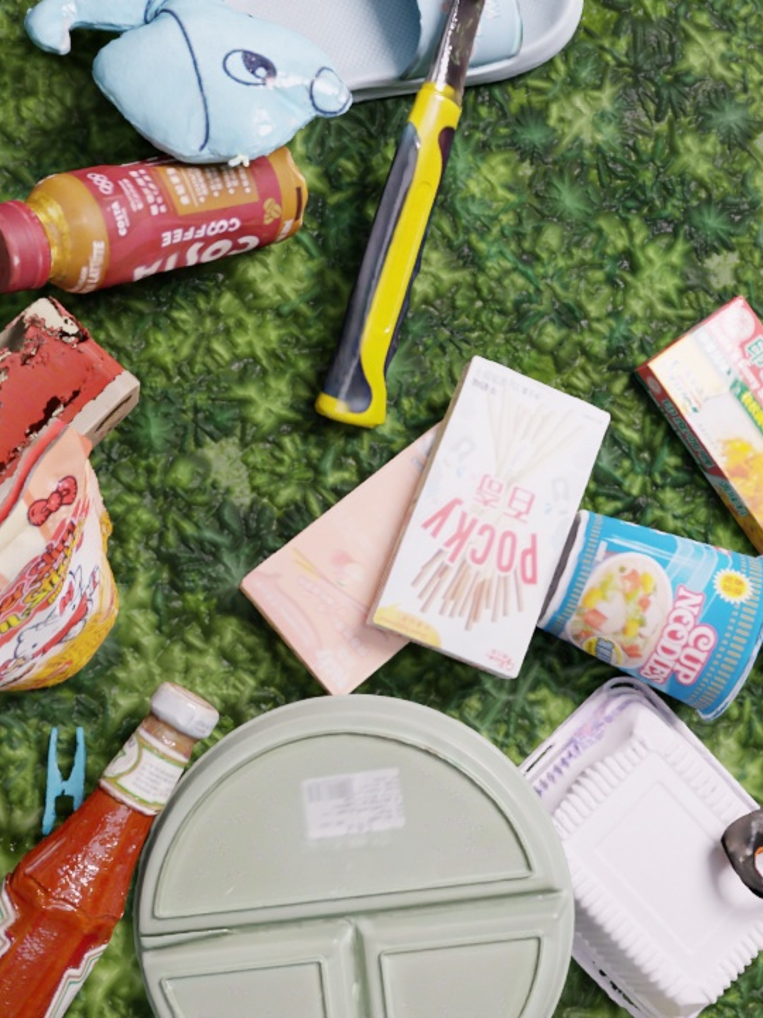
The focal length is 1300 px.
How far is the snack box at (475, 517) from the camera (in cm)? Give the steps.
Opposite edges: (542, 382), (440, 651)
True size ≈ 15.6 cm
Size in pixels = √((542 − 440)² + (651 − 382)²) = 288 px
Distance from the camera = focal length × true size ÷ size in pixels = 1300 × 15.6 ÷ 288 = 70.4 cm
